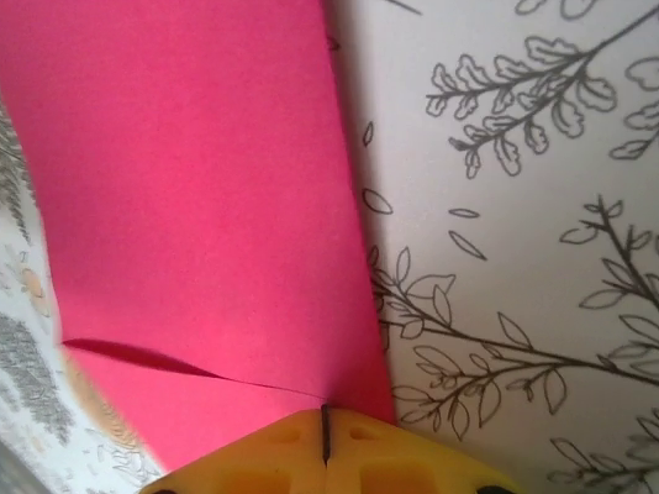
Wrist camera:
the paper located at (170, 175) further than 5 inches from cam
no
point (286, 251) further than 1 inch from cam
yes
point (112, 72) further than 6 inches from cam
no
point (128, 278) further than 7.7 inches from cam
no
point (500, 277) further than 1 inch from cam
yes
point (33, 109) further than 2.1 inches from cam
yes
